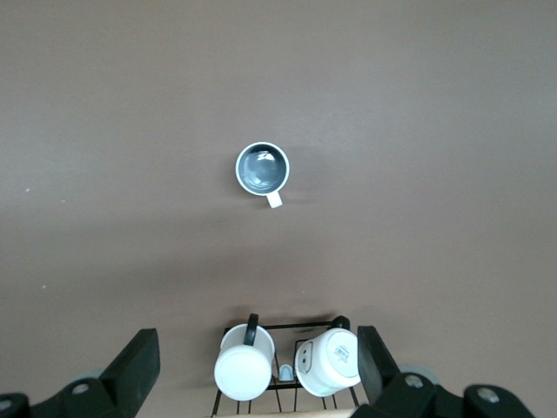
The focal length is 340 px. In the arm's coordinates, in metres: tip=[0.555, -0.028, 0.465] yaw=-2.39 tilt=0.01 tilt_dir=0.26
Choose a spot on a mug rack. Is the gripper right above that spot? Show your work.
Mug rack: at (251, 326)
Spot straight below the gripper: (274, 214)
Gap right in the picture ~ -0.037 m
Gap up in the picture ~ -0.168 m
Picture right, in the arm's axes = (cos(yaw), sin(yaw)) = (cos(-2.39), sin(-2.39)) = (-0.731, -0.683)
Picture up, in the arm's axes = (-sin(yaw), cos(yaw)) = (0.683, -0.731)
Move = gap right * picture right + gap up * picture up = -0.037 * (-0.731, -0.683) + (-0.168) * (0.683, -0.731) = (-0.088, 0.148) m
Goal = tip + move = (0.555, -0.028) + (-0.088, 0.148) = (0.467, 0.120) m
Distance to move = sqrt((-0.088)**2 + 0.148**2) = 0.172 m
Lined up (within 0.02 m)? 0.172 >= 0.02, so no
